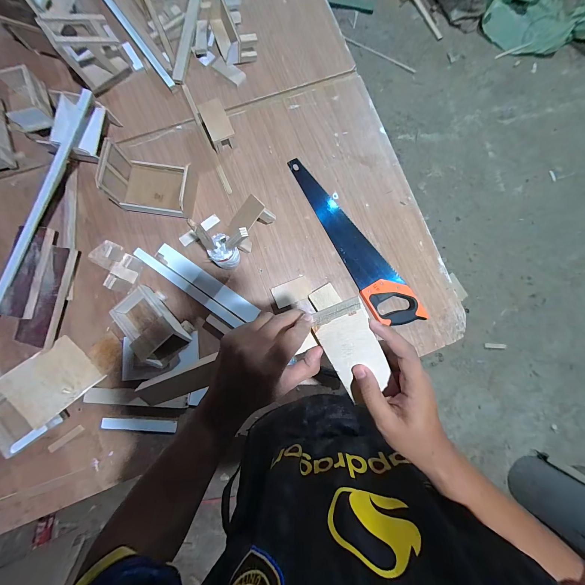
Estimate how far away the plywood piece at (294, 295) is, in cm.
65.7
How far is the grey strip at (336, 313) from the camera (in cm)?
27.3
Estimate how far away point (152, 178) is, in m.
0.560
